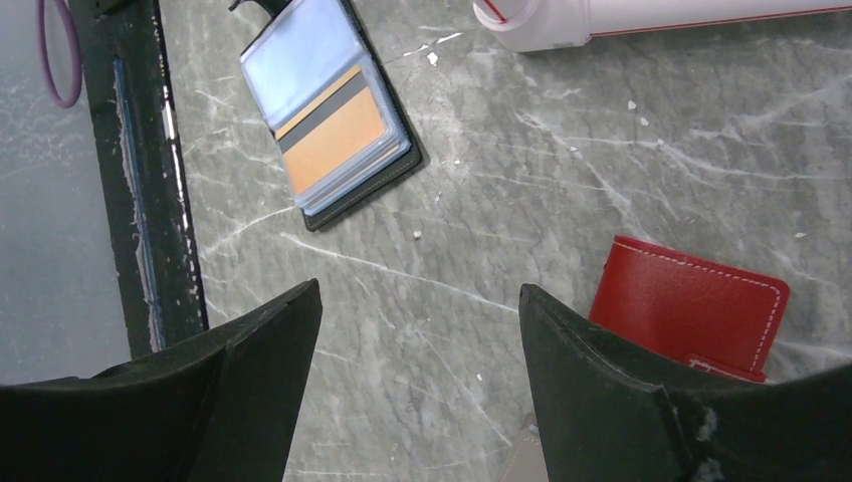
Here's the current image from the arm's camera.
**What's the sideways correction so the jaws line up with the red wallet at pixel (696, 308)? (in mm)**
right 122 mm

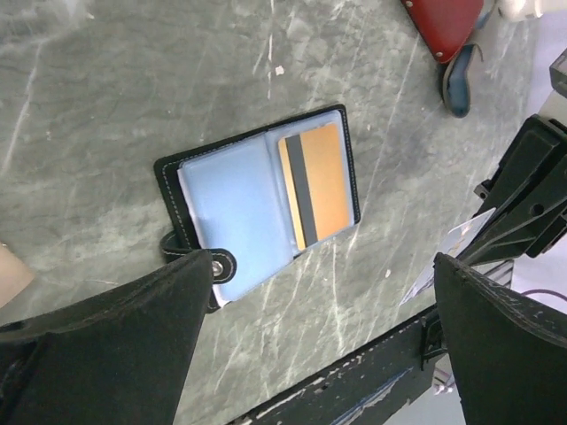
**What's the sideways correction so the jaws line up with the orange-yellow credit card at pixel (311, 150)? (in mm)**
left 14 mm

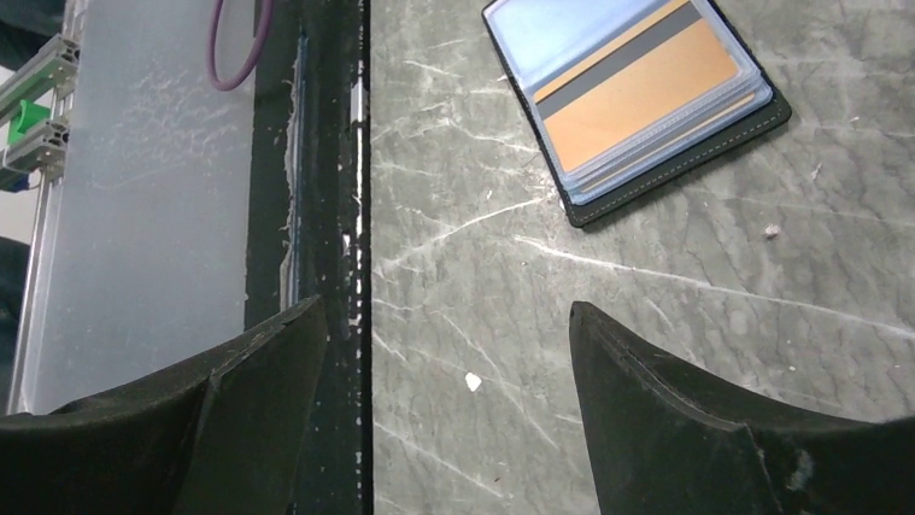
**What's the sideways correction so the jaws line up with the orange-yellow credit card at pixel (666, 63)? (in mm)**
right 98 mm

